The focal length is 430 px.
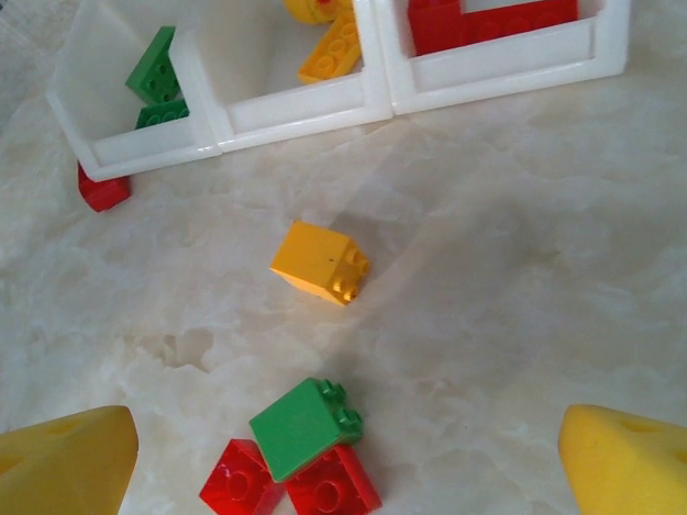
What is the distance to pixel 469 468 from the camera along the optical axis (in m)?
0.196

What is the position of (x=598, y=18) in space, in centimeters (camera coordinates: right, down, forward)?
(12.5, -11.8, 21.1)

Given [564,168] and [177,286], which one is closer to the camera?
[564,168]

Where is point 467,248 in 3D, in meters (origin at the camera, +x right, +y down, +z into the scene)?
(0.068, -0.005, 0.237)

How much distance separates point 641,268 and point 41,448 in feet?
0.771

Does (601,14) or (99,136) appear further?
(99,136)

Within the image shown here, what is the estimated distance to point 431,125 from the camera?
27.7 centimetres

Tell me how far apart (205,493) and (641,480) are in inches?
7.98

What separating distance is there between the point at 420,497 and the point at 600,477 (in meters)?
0.138

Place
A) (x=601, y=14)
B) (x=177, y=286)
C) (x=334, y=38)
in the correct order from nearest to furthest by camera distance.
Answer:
(x=601, y=14) → (x=177, y=286) → (x=334, y=38)

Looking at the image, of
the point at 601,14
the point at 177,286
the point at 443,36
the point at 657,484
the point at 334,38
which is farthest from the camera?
the point at 334,38

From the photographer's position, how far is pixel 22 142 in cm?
45.1

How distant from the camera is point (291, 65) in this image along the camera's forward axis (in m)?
0.341

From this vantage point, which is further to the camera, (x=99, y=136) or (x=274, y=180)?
(x=99, y=136)

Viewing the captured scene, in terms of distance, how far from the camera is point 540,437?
191mm

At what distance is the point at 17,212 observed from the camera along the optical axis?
0.405 meters

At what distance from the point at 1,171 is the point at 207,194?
279 millimetres

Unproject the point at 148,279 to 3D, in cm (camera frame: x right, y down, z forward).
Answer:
(-14.1, 1.6, 31.2)

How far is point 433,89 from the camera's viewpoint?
24.4cm

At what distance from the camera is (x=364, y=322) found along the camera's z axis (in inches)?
9.51

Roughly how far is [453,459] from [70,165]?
1.347 ft

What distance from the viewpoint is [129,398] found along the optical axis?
27.8 cm

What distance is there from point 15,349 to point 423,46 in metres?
0.372
